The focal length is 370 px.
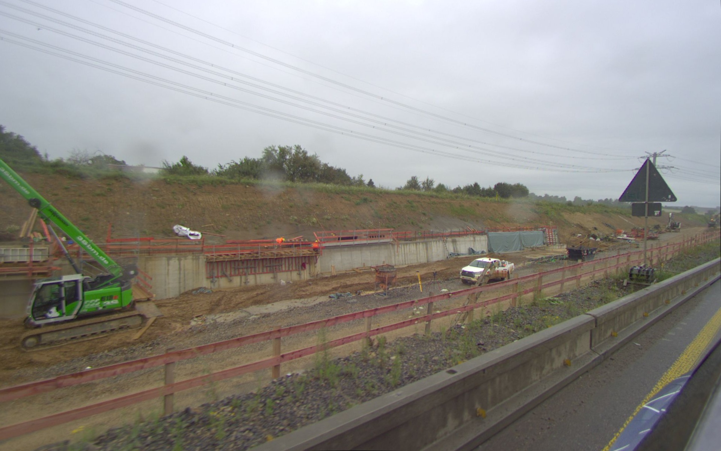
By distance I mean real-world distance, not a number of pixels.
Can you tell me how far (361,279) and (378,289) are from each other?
8.90 ft

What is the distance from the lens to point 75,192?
30.7 m

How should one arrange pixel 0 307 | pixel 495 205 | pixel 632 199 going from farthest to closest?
1. pixel 495 205
2. pixel 0 307
3. pixel 632 199

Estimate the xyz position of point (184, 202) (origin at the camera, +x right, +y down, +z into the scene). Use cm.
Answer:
(-1594, -165, 3469)

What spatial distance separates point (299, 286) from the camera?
27.2 metres

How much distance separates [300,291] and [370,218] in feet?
70.2

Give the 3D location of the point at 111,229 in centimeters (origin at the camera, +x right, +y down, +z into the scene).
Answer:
(-1861, 62, 2839)

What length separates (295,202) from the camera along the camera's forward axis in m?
42.3

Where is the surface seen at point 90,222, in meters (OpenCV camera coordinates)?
(-20.10, 0.10, 28.29)

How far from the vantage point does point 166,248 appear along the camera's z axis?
94.9 feet

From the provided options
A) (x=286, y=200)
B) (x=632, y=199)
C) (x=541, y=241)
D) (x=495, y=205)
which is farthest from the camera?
(x=495, y=205)

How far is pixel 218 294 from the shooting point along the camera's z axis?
2420 centimetres

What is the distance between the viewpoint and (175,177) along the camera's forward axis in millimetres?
37488

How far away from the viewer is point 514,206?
7506 cm

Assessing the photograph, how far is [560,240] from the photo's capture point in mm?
70591

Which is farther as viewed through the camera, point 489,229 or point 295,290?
point 489,229

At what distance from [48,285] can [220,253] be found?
14106 millimetres

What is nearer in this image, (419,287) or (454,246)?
(419,287)

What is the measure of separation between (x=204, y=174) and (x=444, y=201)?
3666 centimetres

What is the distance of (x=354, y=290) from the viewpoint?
26.8m

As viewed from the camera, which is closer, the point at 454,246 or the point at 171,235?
the point at 171,235

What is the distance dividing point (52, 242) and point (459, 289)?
83.4 feet

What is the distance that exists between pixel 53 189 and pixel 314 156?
127 ft
